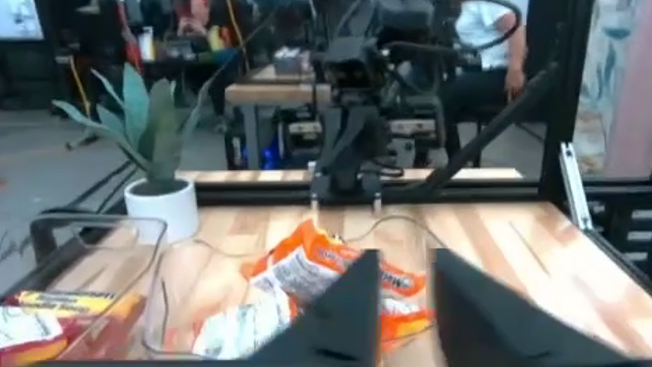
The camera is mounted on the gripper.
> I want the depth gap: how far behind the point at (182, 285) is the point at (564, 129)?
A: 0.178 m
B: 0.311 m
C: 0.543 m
A
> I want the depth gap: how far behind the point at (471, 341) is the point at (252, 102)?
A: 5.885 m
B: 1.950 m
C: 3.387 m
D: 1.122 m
B
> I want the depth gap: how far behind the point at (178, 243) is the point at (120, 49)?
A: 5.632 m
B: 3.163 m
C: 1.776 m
B
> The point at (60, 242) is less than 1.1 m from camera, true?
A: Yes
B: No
A
